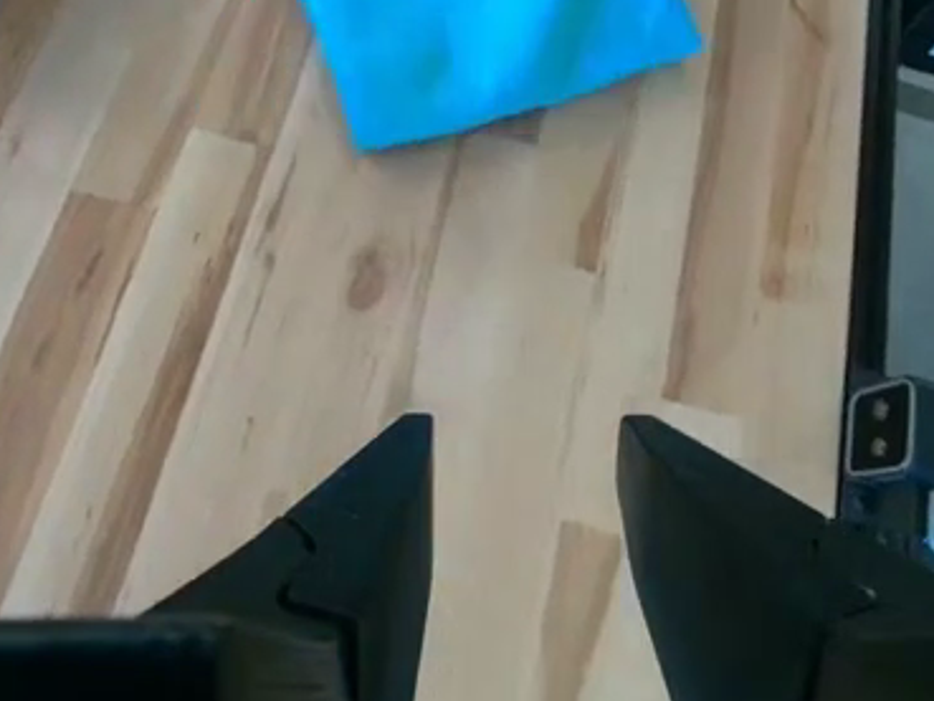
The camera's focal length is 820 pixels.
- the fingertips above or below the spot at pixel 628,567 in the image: above
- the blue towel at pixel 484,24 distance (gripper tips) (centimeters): 35.9
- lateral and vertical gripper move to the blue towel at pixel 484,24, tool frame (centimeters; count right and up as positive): [-0.1, 5.1]
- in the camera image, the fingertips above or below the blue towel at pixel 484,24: below
